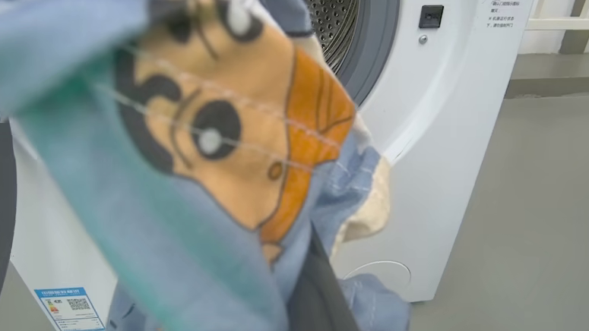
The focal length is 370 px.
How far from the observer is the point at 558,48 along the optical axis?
4.686 feet

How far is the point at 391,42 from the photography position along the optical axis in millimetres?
358

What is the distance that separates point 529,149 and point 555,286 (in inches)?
18.00

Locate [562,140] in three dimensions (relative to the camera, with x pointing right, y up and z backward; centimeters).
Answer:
(73.1, 6.9, -102.5)

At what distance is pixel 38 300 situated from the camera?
480mm

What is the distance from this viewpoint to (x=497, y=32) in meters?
0.35

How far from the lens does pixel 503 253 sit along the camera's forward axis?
702 mm

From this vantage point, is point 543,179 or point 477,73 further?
point 543,179

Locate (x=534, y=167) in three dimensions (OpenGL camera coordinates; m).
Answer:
(0.585, -0.005, -0.925)

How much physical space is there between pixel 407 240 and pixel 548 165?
2.093 ft

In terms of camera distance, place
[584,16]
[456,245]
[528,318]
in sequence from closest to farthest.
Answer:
1. [528,318]
2. [456,245]
3. [584,16]

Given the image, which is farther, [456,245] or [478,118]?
[456,245]

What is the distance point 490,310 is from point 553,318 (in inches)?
3.72

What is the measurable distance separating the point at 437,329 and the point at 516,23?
445 mm

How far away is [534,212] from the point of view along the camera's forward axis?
788 millimetres

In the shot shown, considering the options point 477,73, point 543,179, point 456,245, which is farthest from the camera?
point 543,179

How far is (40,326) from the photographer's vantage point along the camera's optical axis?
567 mm

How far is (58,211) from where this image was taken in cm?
39.7

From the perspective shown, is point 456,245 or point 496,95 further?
point 456,245

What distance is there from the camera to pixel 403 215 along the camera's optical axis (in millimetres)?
477

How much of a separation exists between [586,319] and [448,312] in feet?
0.70

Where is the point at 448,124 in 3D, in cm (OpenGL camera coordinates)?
(16.5, 4.4, -40.2)

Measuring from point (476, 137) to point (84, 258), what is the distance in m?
0.47
